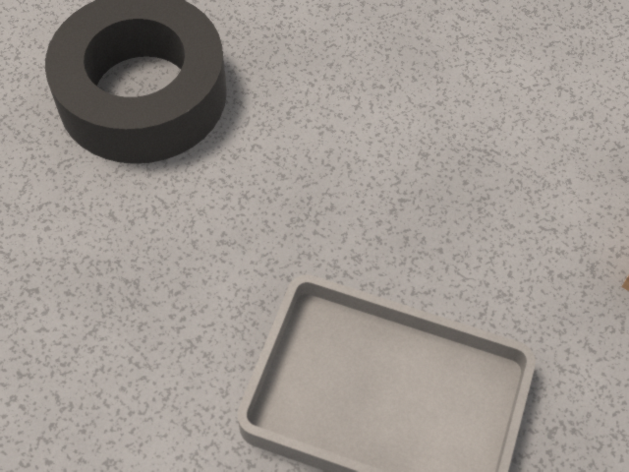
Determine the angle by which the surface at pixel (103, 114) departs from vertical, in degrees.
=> About 90°.
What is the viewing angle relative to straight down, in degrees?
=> About 29°.
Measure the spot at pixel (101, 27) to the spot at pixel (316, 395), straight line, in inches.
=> About 5.5 in.
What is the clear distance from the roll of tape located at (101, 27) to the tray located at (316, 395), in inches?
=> About 2.5 in.
